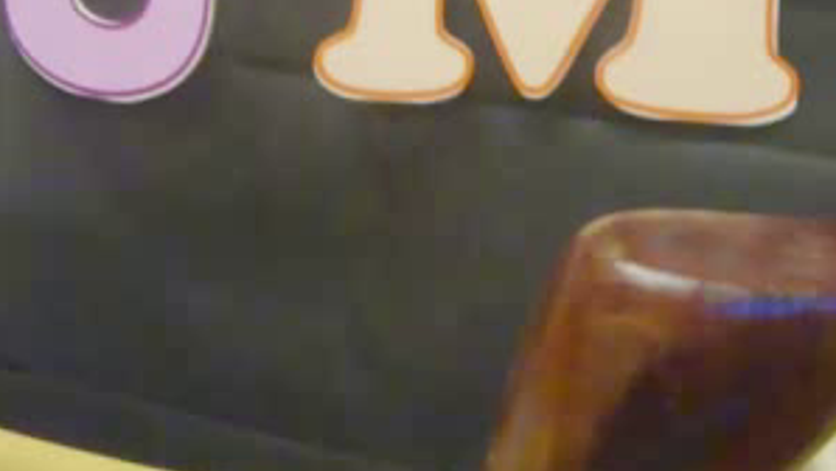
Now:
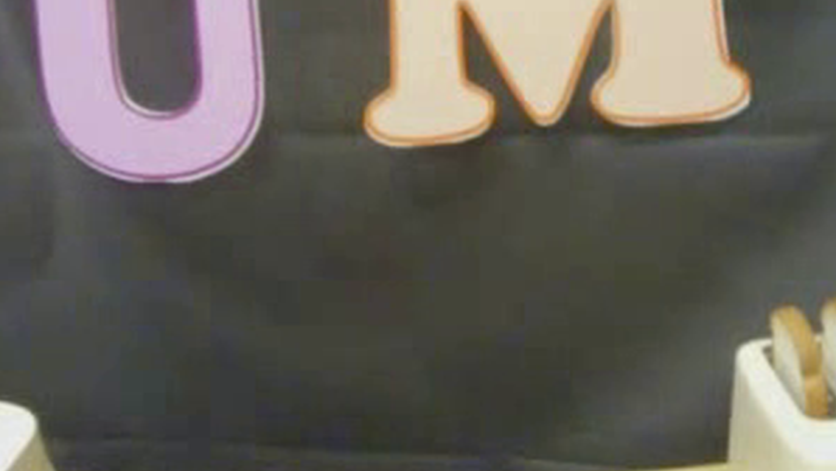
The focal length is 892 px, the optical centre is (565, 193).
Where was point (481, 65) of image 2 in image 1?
[463, 13]
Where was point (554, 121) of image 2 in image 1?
[544, 96]
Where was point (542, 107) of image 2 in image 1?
[532, 76]
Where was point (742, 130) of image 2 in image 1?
[780, 143]
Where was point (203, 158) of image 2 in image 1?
[144, 78]
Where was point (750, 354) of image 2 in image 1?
hidden
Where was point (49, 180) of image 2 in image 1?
out of view
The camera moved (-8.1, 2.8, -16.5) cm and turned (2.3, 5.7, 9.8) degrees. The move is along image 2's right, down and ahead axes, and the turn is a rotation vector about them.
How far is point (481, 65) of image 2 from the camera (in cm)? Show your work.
Match in image 1: (463, 13)
Lens distortion: too large to triangulate
Depth by eye ≈ 79.1 cm
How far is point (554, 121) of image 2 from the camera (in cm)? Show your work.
Match in image 1: (544, 96)
Lens distortion: too large to triangulate
Depth by eye ≈ 79.8 cm
